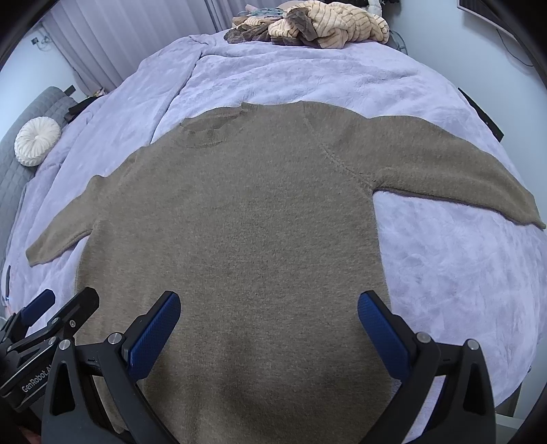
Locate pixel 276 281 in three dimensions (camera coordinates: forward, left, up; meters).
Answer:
(0.186, -0.007, -0.044)

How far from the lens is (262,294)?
18.2cm

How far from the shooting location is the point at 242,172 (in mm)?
258

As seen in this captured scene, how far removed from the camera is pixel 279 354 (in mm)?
150

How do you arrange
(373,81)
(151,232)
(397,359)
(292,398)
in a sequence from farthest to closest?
(373,81)
(151,232)
(292,398)
(397,359)

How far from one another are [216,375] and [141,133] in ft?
1.629

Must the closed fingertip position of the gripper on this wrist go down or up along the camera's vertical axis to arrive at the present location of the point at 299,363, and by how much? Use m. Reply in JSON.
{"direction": "down", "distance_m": 0.067}

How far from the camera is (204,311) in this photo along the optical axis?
0.185 m

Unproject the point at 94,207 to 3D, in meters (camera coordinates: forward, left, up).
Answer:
(0.290, 0.323, 0.047)

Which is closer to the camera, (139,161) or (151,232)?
(151,232)

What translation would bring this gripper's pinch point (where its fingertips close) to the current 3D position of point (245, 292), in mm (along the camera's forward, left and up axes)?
(57, 22, -18)

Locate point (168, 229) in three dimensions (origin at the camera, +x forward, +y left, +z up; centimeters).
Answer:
(24.4, 12.6, 0.4)

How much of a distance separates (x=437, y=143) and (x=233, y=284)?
1.011ft

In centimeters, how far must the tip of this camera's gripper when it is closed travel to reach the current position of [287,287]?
5.4

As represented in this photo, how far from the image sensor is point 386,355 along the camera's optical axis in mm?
70

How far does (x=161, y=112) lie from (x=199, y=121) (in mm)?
188

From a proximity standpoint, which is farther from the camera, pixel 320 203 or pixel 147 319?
pixel 320 203

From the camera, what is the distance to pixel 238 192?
0.244 metres

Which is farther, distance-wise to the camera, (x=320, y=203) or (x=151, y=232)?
(x=151, y=232)

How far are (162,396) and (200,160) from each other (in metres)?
0.305

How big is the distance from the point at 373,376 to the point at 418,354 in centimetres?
9.6

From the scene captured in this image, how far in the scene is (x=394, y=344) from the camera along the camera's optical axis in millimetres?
65

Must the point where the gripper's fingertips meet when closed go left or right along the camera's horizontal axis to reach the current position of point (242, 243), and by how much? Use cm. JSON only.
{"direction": "left", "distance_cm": 2.7}

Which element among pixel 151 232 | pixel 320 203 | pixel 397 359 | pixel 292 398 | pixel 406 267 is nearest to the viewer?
pixel 397 359

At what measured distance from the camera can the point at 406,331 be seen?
66 mm

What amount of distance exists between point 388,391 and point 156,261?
274mm

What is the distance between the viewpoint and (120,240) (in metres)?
0.254
